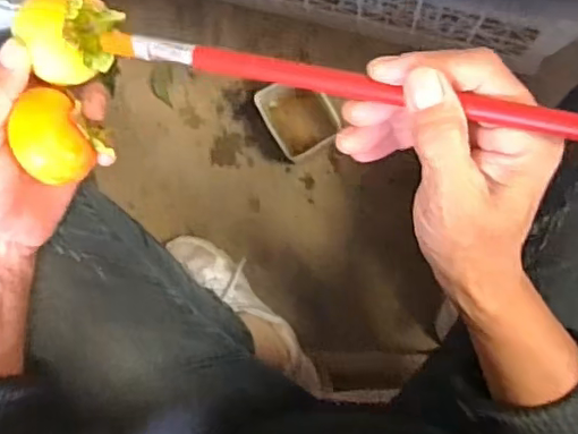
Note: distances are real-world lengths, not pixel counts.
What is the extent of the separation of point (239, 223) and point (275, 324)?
0.527ft

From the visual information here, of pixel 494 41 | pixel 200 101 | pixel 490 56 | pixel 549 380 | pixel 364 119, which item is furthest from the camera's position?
pixel 200 101

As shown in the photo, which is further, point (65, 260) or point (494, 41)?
point (494, 41)

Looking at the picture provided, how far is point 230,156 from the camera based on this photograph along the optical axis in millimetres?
808

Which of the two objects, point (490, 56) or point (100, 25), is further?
point (100, 25)

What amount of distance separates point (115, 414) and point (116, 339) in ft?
0.189

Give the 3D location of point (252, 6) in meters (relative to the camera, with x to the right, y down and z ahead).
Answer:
(-0.046, -0.261, 0.793)

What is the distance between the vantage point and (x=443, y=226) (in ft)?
0.918

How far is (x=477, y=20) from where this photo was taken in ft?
2.154

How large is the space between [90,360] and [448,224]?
0.937ft

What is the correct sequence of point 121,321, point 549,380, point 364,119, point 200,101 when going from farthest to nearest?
point 200,101 > point 121,321 > point 549,380 > point 364,119

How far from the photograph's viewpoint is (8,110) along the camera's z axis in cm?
33.2

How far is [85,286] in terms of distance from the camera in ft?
1.471

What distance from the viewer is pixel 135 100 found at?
2.677 ft

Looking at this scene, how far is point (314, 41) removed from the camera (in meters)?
0.804

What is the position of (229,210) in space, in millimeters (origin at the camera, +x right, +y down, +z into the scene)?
(-76, -9, 816)

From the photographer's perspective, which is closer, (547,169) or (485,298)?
(547,169)

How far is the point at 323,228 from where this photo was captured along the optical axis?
80.8 centimetres

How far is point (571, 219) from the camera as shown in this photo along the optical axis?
401 mm

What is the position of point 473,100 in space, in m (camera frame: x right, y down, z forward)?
(0.076, -0.049, 0.267)

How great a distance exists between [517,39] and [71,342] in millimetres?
536

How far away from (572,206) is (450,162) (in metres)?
0.176

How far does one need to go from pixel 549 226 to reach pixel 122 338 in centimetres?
29.7
